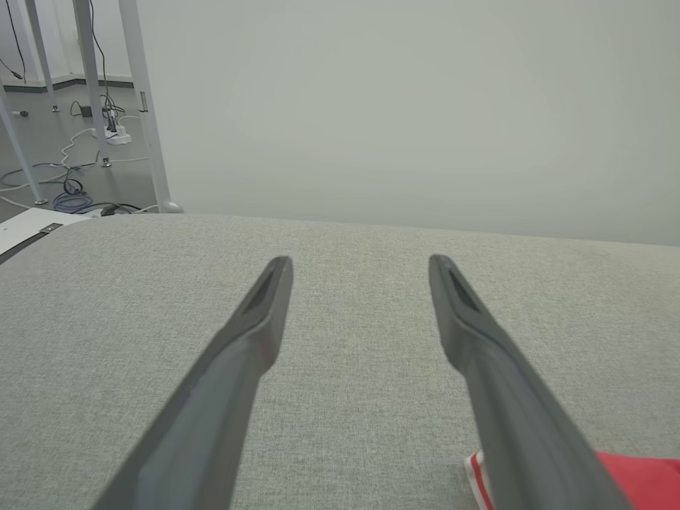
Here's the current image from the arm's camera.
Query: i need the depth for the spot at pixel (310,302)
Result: 31.6cm
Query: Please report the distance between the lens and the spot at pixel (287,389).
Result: 24.6cm
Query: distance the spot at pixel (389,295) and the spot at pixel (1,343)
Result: 32.1cm
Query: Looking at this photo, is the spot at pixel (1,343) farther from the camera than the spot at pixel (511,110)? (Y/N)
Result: N
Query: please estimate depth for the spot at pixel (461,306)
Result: 8.4cm
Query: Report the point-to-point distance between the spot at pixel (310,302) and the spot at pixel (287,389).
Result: 8.7cm
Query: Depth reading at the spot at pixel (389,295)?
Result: 33.1cm
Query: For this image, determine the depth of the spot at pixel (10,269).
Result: 35.3cm
